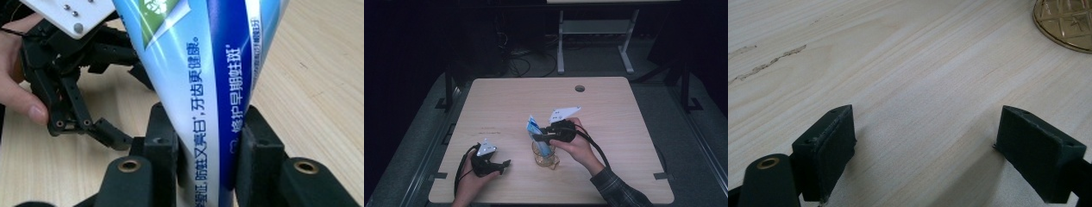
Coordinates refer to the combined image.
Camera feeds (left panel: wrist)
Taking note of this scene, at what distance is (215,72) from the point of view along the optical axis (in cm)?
7.5

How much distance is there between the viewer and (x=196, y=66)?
0.246 ft

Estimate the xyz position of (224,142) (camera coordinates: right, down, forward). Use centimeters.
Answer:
(1.2, 1.1, 8.1)

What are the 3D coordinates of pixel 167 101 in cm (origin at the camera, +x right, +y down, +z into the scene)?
(-0.4, -0.1, 8.0)

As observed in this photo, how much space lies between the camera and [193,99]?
0.08 meters

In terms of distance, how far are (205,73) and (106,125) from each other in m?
0.18

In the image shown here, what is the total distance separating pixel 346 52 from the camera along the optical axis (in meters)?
0.32

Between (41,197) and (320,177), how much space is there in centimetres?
25.0

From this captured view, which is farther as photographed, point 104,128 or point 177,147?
point 104,128

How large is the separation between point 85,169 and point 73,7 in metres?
0.15

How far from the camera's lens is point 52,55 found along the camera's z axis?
231 millimetres

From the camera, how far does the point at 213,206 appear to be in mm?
86

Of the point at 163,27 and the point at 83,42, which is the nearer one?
the point at 163,27

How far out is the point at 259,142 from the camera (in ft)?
0.24

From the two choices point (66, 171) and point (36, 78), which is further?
point (66, 171)

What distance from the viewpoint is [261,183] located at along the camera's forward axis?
0.07 meters

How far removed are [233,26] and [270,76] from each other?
0.26 m

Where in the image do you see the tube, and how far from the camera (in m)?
(205, 69), 0.075 m
